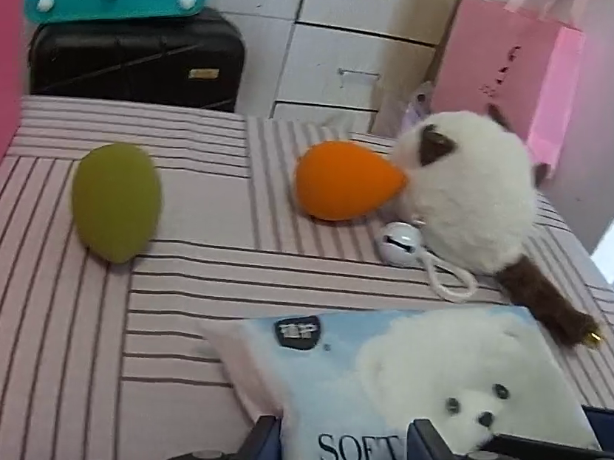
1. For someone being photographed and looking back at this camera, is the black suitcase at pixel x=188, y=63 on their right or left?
right
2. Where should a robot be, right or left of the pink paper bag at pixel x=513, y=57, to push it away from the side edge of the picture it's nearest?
right
